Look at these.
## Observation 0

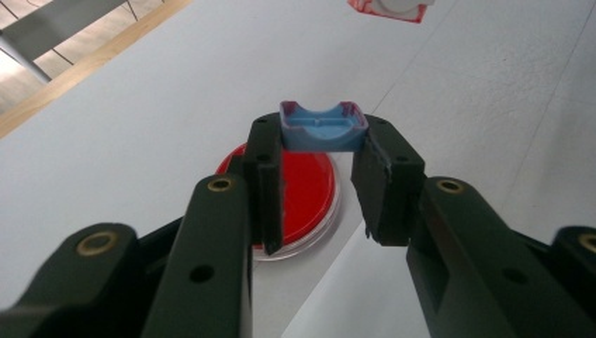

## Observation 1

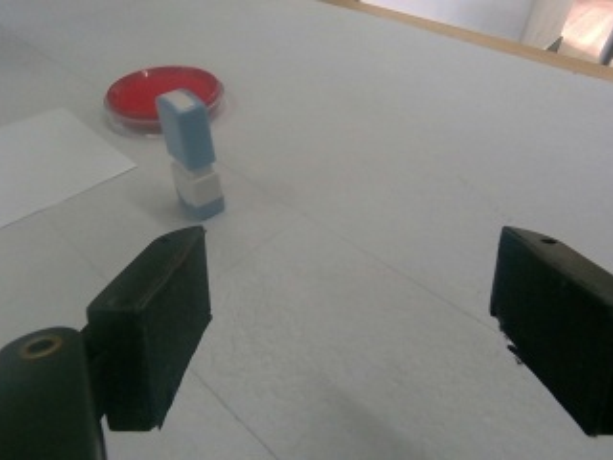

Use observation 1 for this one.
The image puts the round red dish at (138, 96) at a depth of 29 cm.
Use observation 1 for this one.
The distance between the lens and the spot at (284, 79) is 34 cm.
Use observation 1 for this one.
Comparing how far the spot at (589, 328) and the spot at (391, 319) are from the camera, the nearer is the spot at (589, 328).
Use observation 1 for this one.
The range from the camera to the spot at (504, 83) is 34 cm.
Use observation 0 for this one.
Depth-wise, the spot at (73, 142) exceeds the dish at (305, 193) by 9 cm.
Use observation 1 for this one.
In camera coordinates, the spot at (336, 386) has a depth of 15 cm.
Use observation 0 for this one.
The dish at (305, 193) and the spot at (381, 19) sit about 20 cm from each other.
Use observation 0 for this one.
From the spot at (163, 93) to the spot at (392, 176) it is 26 cm.
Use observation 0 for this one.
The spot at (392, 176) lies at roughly 8 cm from the camera.
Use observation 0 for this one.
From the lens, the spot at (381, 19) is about 28 cm away.
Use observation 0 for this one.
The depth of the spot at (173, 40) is 33 cm.
